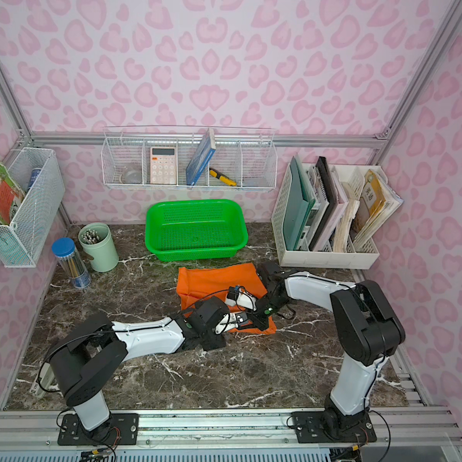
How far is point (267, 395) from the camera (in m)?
0.804
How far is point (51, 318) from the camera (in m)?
0.960
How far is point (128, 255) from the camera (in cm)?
113.0
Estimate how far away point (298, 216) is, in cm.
90.6
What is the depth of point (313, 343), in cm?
89.5
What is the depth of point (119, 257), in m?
1.117
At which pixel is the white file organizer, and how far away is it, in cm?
(308, 214), 88.3 cm
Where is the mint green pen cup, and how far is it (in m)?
(96, 236), 0.956 m
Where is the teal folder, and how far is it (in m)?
(300, 207), 0.882 m
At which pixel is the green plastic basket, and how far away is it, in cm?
(181, 230), 120.8 cm
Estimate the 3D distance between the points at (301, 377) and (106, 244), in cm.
73.5
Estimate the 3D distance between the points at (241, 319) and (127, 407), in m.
0.397
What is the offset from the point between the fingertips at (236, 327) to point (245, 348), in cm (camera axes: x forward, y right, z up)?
-1.7, 2.4, -5.9
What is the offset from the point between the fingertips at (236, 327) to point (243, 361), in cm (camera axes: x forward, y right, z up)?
-4.4, 1.1, -9.0
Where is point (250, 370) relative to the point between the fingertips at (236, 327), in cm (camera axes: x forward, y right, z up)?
-6.0, 3.0, -11.1
